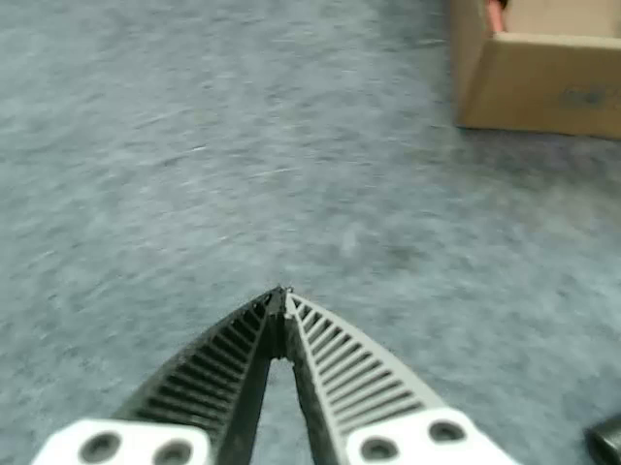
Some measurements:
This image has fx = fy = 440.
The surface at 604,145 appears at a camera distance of 0.194 m.
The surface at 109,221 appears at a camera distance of 0.191 m.
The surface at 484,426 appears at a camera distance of 0.153 m.
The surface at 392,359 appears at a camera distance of 0.097 m.
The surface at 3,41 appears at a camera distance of 0.238 m.
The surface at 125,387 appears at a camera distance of 0.164 m.
